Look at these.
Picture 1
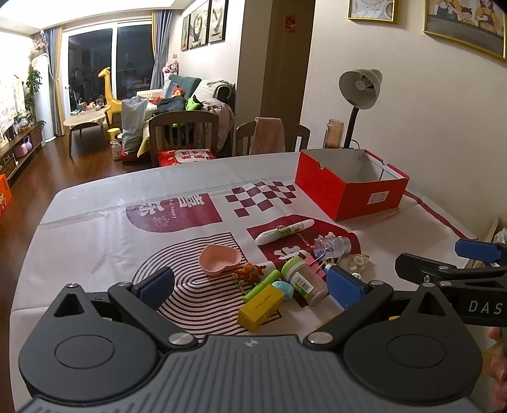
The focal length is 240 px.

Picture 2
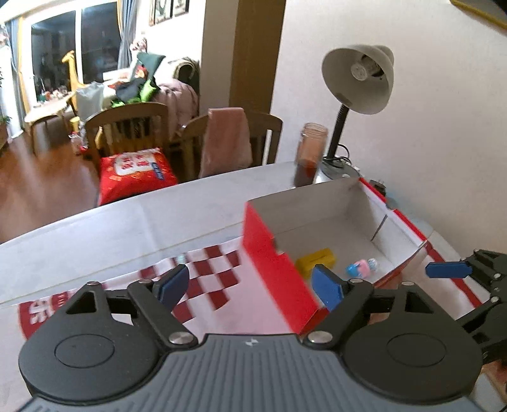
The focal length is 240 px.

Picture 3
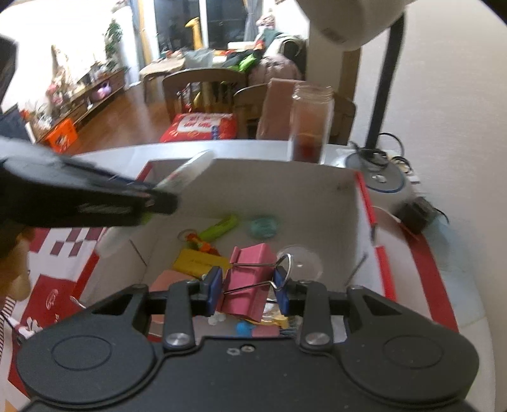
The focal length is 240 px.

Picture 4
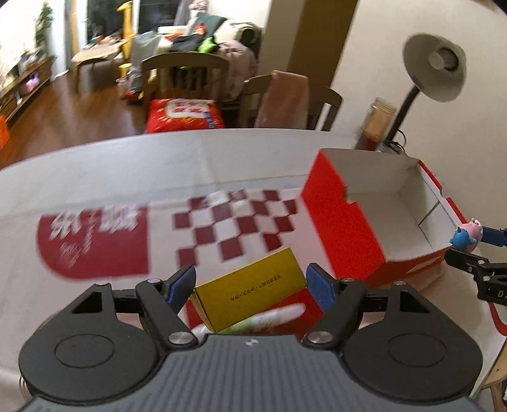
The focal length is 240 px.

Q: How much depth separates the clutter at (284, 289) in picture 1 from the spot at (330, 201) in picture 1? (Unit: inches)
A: 7.9 inches
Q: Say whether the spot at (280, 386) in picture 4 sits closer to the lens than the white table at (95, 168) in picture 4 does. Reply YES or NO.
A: YES
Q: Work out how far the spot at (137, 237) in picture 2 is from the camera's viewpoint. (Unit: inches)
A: 16.9 inches
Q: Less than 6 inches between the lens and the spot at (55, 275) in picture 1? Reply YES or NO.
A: NO
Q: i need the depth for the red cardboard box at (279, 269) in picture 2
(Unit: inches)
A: 12.6 inches
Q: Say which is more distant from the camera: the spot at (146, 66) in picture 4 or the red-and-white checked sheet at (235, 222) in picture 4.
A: the spot at (146, 66) in picture 4
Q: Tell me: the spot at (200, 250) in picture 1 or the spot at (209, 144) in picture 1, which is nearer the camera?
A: the spot at (200, 250) in picture 1
